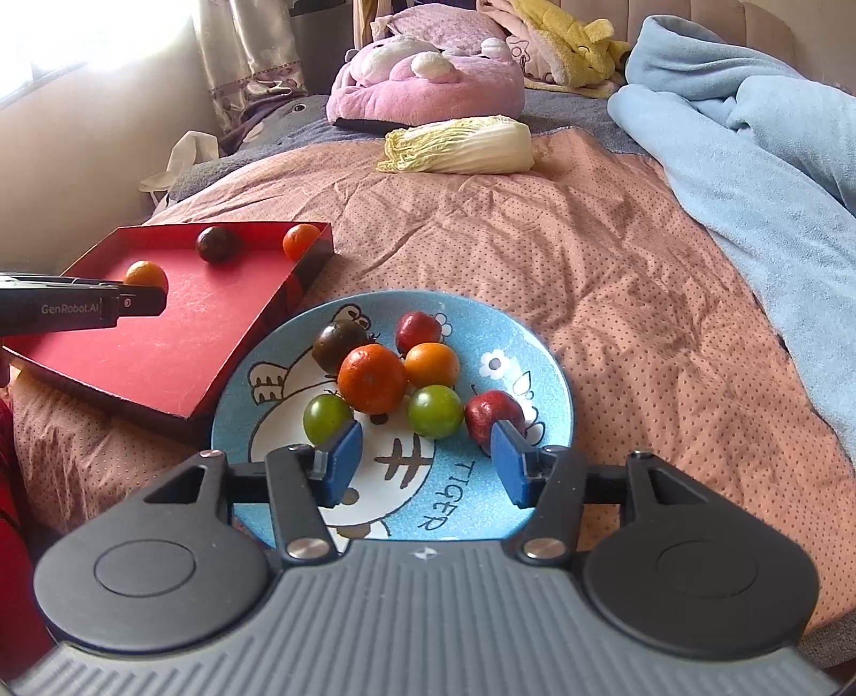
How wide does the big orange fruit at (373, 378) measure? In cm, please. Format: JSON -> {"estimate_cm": 4}
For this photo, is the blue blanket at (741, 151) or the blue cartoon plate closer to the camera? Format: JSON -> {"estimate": "blue cartoon plate"}
